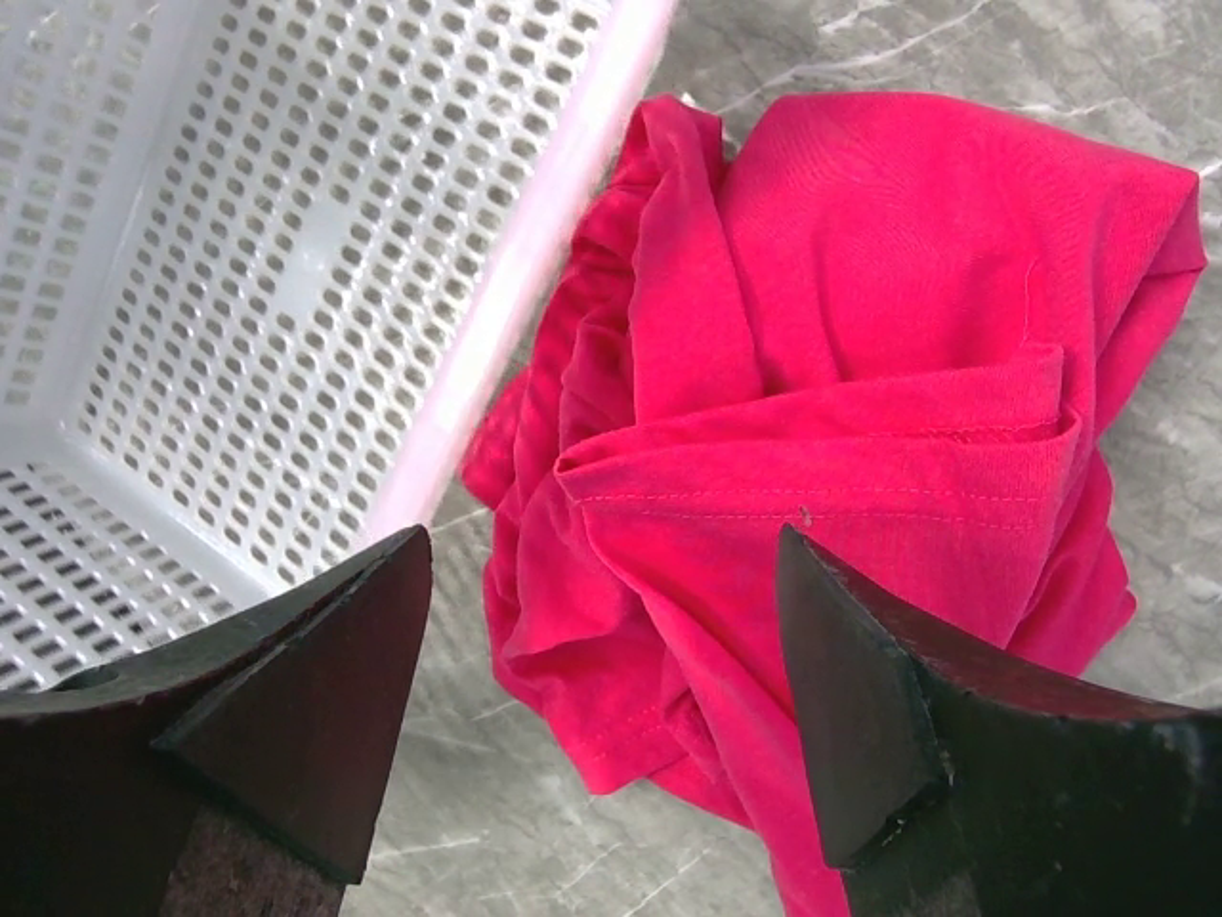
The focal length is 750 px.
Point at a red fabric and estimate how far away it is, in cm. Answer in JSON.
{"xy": [871, 333], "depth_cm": 19.2}
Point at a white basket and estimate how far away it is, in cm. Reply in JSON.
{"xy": [264, 199], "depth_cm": 31.8}
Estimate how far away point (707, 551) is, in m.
0.207
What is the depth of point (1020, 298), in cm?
18.4
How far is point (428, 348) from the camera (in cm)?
29.8
